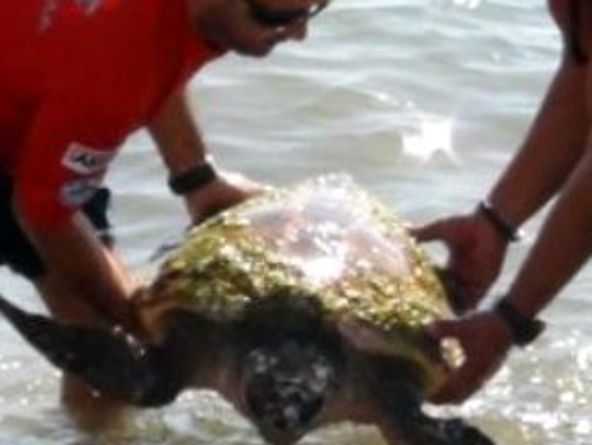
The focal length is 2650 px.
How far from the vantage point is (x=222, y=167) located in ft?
26.6

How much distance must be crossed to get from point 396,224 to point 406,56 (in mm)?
3422

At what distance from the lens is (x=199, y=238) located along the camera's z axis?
5.67 metres

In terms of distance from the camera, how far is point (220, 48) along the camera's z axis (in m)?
5.04

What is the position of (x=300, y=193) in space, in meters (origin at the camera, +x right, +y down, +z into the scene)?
(0.01, -0.06, 5.94)

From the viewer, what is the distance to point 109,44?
16.3 ft

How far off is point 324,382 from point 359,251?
1.27ft

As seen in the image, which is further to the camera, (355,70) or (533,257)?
(355,70)

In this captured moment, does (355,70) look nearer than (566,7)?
No

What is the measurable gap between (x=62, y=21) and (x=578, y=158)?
1.22m

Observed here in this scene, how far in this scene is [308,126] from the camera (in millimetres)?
8465

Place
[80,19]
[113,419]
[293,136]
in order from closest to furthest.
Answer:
[80,19] → [113,419] → [293,136]

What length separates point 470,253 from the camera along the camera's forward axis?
575cm

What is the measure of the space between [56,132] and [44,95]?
112mm

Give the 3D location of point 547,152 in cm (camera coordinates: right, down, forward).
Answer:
(53, -15, 559)

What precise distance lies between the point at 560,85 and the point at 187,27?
902mm

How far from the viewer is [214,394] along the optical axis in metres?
6.21

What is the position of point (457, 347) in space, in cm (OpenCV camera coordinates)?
(33, 26, 542)

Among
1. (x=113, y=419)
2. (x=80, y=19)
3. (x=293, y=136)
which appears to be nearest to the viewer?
(x=80, y=19)

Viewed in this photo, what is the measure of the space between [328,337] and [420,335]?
19cm

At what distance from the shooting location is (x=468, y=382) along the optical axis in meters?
5.27

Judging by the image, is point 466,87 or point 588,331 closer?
point 588,331

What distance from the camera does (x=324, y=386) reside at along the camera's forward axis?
5.36 metres
